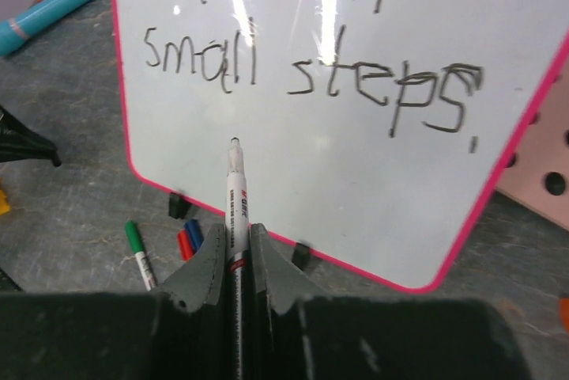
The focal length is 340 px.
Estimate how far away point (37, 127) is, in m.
0.527
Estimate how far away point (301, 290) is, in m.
0.076
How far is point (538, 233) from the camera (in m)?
0.306
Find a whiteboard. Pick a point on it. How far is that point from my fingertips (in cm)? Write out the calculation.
Where the fingertips would meet: pixel (241, 230), depth ≈ 14.9 cm
Whiteboard: pixel (372, 94), depth ≈ 24.2 cm
Forward = object depth - fingertip depth = 24.2 - 14.9 = 9.3 cm
Right of the fingertips ≈ 9.3 cm
Down from the fingertips ≈ -8.6 cm
Straight-line distance = sqrt(forward^2 + right^2 + down^2) = sqrt(9.3^2 + 9.3^2 + (-8.6)^2) = 15.7 cm
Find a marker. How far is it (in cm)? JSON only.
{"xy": [130, 226], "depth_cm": 41.4}
